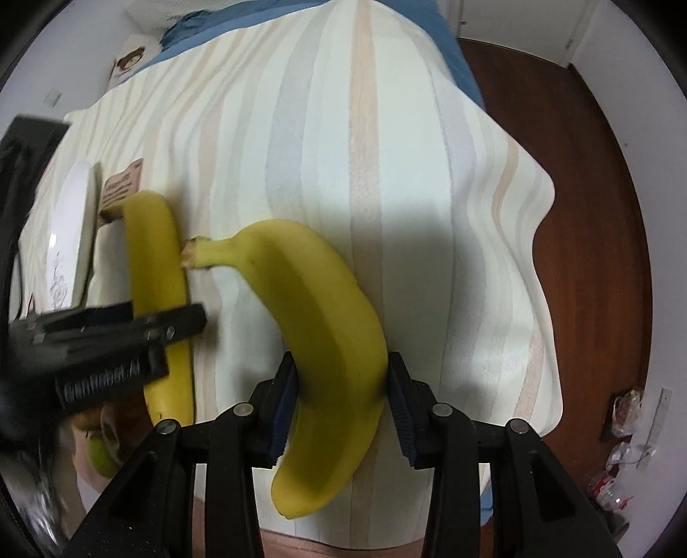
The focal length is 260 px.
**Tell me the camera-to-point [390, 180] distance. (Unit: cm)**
Maybe 11.0 centimeters.

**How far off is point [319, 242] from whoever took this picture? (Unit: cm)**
It's 10.4 centimeters away.

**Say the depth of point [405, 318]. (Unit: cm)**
Somewhere near 11.3 centimeters.

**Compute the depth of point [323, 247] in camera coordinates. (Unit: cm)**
The depth is 10.3 centimeters.

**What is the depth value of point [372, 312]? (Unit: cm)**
The camera is 10.4 centimeters from point [372, 312].

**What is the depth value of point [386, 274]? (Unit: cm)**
Looks like 11.4 centimeters.

